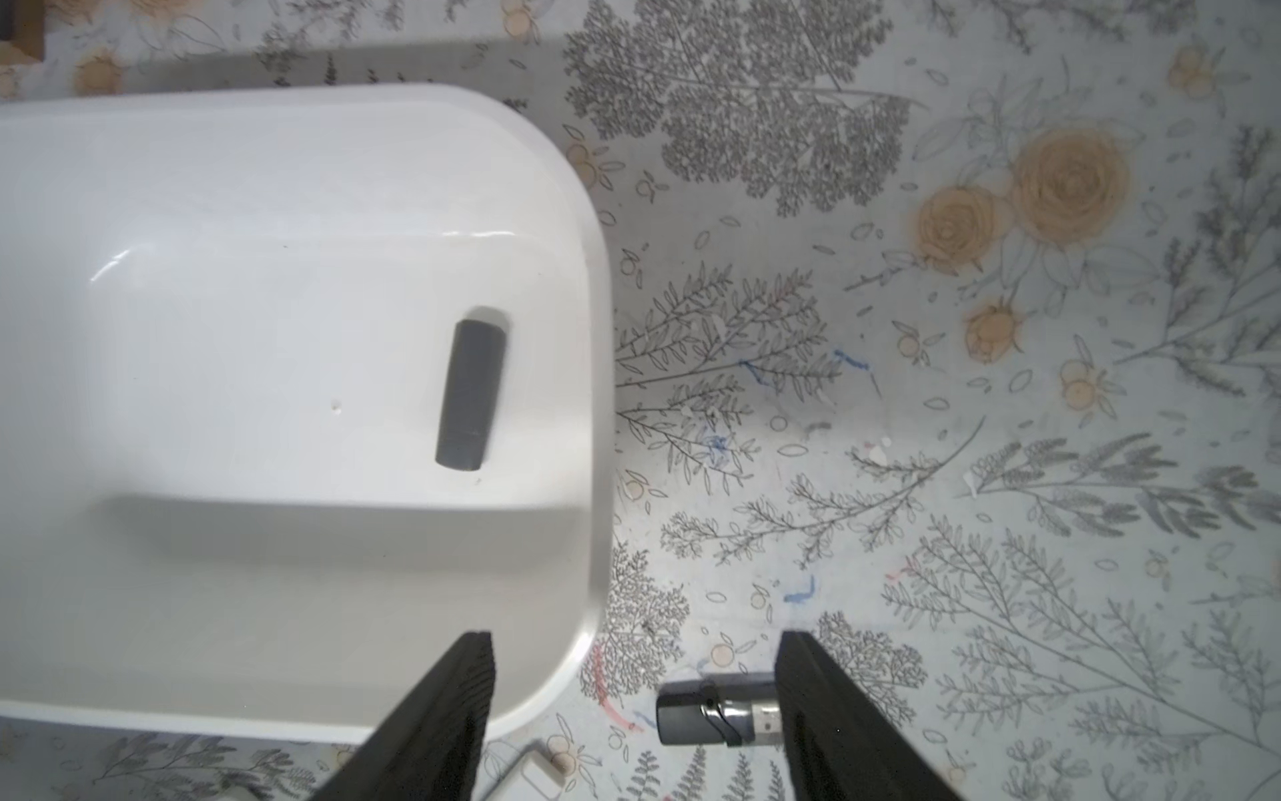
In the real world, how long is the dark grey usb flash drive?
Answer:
2.2 inches
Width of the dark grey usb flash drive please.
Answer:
0.8 inches
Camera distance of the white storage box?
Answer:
7.2 inches
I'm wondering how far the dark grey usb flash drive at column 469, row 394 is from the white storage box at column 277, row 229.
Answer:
4.1 inches
